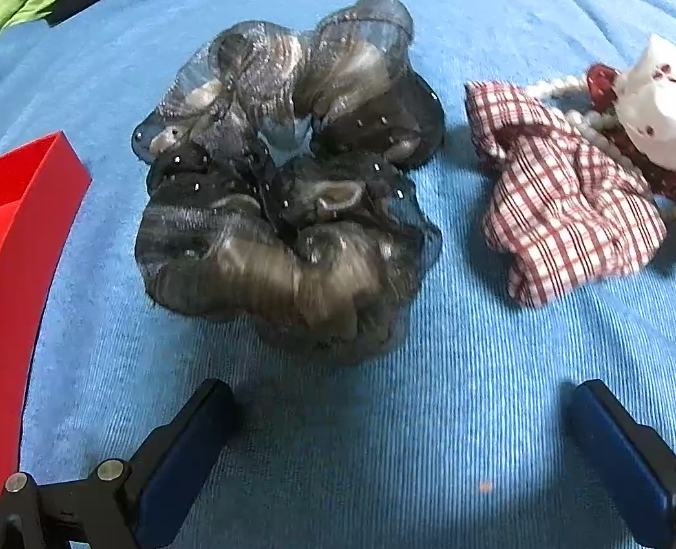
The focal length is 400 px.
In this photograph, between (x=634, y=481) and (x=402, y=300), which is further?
(x=402, y=300)

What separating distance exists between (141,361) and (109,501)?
0.223ft

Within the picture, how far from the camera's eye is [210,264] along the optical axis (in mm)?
95

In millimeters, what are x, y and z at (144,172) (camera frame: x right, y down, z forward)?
(-97, -48, 175)

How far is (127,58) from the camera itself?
0.263 m

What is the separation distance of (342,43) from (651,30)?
0.291 m

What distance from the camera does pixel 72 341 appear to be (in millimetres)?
131

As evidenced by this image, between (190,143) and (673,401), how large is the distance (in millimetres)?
162

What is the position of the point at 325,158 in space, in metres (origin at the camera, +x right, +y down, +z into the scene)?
(-0.004, -0.032, 0.107)

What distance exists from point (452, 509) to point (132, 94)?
282 millimetres

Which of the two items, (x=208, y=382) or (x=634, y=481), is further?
(x=208, y=382)

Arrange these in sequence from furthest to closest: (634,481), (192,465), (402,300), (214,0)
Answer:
(214,0) → (402,300) → (192,465) → (634,481)

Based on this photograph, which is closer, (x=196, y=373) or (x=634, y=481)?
(x=634, y=481)

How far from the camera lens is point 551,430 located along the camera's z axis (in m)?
0.091

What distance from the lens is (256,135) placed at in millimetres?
102

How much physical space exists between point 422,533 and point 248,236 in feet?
0.289

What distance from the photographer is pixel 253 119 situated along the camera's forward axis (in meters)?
0.100

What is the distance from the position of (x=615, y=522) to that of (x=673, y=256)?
99 mm

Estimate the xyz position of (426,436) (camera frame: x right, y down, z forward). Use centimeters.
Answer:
(2.2, 4.3, 9.8)

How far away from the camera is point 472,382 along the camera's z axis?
0.103m

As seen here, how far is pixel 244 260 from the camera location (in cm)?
9.6

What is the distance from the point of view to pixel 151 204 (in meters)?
0.103

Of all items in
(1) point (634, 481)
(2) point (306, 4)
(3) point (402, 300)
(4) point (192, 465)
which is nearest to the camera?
(1) point (634, 481)
